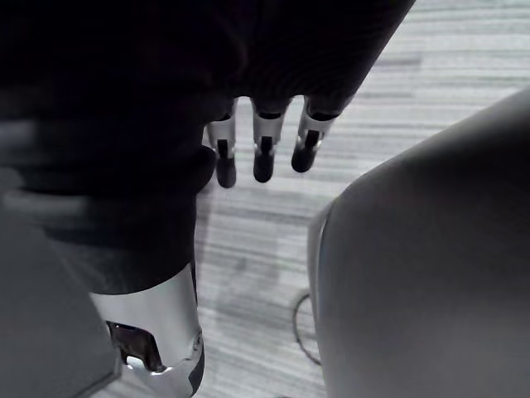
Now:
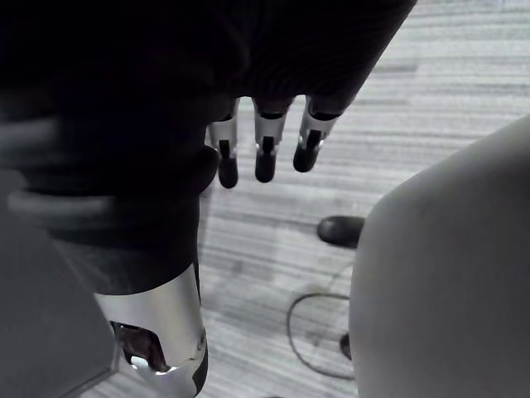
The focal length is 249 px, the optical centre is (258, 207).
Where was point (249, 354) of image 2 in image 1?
[254, 354]
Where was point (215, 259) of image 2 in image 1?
[218, 257]
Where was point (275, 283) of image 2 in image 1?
[280, 279]
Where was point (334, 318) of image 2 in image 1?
hidden
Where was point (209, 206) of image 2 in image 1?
[210, 203]
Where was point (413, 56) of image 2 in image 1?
[418, 50]
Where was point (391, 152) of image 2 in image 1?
[397, 144]
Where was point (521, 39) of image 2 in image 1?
[521, 33]
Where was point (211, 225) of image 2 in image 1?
[213, 223]
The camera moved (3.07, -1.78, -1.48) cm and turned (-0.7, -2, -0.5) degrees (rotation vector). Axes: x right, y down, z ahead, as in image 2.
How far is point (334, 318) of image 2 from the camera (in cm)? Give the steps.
Match in image 1: hidden, so can't triangulate
Depth by eye ≈ 54.3 cm
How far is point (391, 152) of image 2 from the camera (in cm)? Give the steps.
Match in image 1: (397, 144)
Lens distortion: small
With the camera's turn undone = (397, 144) rotated by (0.7, 2, 0.5) degrees = (410, 141)
Shift in x = 410 - 391 = 19 px
Pixels from centre = 410 - 258 = 152 px
Depth = (focal length * move right - pixels from centre * move ahead) / shift = (249 * 3.07 - 152 * (-1.48)) / 19 = (764.43 - (-224.96)) / 19 = 989.39 / 19 = 52.1 cm
